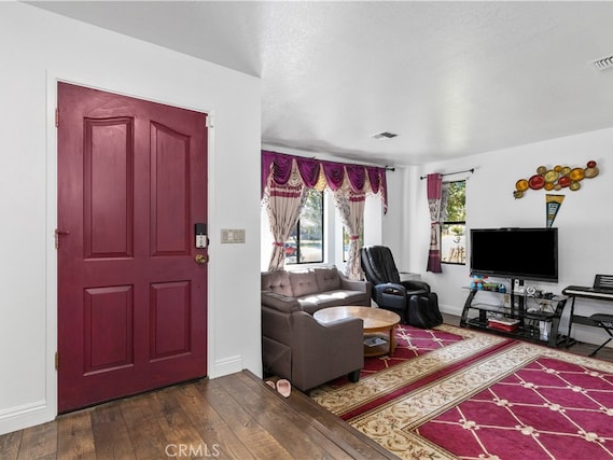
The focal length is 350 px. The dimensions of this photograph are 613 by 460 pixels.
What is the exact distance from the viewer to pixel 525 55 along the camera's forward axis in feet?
7.90

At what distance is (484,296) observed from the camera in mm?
5264

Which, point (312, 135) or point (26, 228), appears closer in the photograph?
point (26, 228)

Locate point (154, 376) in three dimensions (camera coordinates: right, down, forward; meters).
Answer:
(-1.02, 0.99, 2.36)

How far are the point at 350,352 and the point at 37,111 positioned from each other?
2.77 metres

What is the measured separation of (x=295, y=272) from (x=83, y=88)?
135 inches

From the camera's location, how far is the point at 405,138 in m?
4.54

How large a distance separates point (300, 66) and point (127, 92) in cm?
122

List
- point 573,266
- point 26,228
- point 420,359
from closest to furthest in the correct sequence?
point 26,228
point 420,359
point 573,266

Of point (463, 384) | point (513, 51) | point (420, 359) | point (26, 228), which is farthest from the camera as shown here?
point (420, 359)

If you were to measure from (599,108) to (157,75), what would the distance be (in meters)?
4.08

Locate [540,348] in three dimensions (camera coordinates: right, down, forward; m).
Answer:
(2.70, 1.37, 3.93)

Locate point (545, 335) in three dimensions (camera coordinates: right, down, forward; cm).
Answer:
(292, 129, 415)

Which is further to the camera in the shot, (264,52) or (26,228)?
(264,52)

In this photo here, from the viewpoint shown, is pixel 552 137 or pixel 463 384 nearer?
pixel 463 384

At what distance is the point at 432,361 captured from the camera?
356 centimetres

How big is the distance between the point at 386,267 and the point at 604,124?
3.24 meters

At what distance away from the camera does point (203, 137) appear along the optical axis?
2580 millimetres

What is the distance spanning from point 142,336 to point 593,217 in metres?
5.02

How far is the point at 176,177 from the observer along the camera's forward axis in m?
2.47

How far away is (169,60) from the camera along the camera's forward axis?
246cm

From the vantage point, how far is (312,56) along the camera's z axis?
249cm

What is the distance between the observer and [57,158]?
2.06 metres
